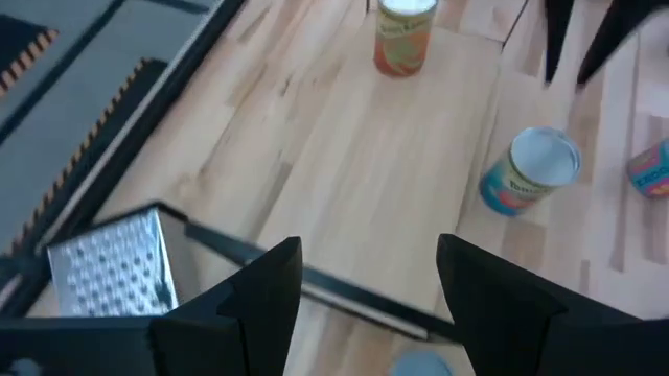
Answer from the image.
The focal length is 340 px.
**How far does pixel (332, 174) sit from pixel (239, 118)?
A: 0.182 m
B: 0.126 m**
A

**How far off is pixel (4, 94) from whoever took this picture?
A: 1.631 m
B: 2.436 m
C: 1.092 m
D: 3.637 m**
A

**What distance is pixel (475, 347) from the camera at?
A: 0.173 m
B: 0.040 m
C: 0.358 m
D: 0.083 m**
D

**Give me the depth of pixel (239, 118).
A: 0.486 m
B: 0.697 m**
A

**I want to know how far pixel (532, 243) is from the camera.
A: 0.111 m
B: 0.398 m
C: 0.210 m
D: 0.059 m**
B

